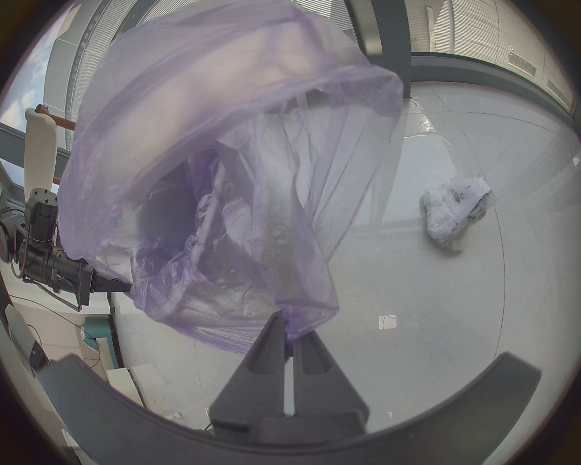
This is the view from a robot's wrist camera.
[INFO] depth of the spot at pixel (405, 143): 26.4 centimetres
